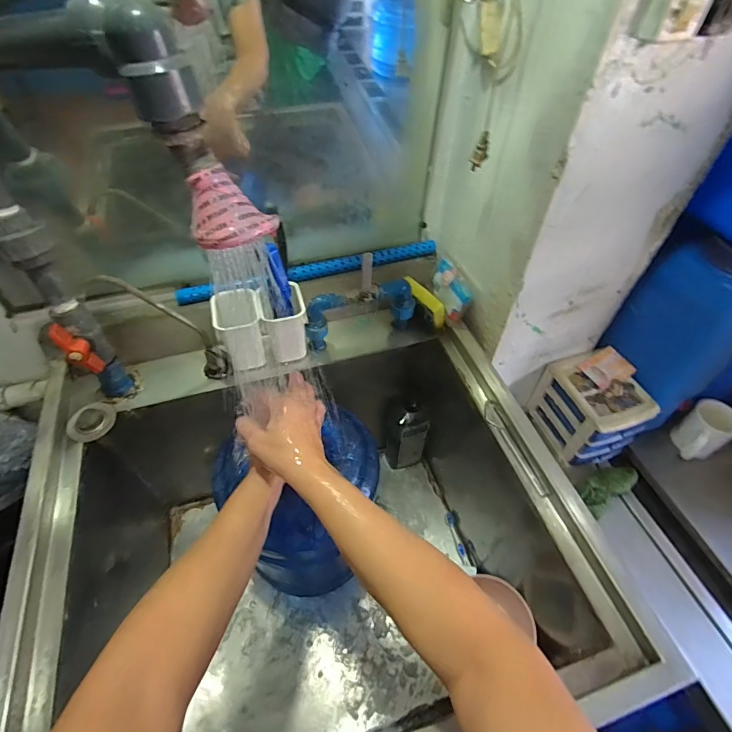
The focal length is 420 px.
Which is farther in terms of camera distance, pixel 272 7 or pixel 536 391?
pixel 272 7

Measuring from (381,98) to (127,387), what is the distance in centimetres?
197.8

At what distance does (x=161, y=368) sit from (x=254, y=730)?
671 millimetres

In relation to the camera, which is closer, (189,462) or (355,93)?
(189,462)

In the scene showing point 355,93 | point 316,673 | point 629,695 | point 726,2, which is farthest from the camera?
point 355,93

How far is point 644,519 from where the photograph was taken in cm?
82.7

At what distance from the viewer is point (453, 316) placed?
78.0cm

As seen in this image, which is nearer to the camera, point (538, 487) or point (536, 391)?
point (538, 487)

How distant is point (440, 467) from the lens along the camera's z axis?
3.399 feet

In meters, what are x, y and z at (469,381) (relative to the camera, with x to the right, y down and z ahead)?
(0.182, 0.027, 0.745)

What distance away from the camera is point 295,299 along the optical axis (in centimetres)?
70.8

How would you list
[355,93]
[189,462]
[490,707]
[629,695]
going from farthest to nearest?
1. [355,93]
2. [189,462]
3. [629,695]
4. [490,707]

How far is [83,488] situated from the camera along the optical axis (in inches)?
24.52

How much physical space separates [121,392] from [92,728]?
53.4 cm

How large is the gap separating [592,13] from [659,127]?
6.59 inches

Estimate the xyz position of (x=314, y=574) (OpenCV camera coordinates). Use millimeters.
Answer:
(-90, 368, 748)

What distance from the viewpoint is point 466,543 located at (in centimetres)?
94.3

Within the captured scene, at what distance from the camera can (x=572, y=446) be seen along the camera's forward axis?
0.86 metres

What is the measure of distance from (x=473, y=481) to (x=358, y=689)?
494mm

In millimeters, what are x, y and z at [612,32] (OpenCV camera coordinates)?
(231, -312, 398)

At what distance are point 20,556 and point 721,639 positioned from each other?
1.03 metres

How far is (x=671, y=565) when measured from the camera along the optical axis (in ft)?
2.53

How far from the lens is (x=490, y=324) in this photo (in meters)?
0.76
